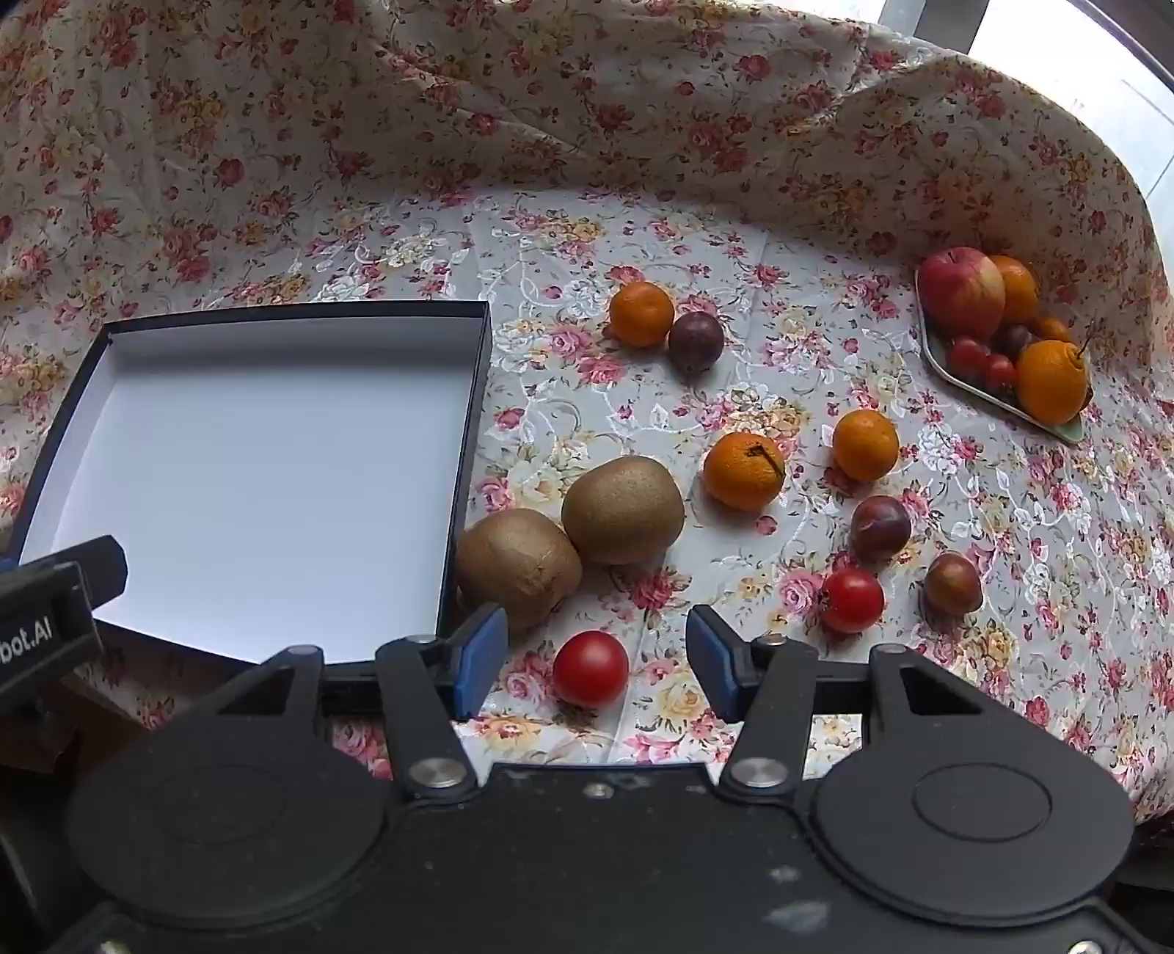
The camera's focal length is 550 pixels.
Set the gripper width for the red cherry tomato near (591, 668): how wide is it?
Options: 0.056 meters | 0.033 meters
0.033 meters
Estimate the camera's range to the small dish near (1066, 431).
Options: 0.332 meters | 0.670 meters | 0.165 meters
0.332 meters
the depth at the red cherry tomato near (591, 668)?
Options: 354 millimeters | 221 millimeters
221 millimeters
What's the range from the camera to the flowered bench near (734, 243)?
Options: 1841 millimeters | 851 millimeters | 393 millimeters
393 millimeters
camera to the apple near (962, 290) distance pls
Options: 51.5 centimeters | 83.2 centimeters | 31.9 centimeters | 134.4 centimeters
31.9 centimeters
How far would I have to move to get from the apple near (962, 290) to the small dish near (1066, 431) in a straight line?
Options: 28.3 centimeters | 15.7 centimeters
15.7 centimeters
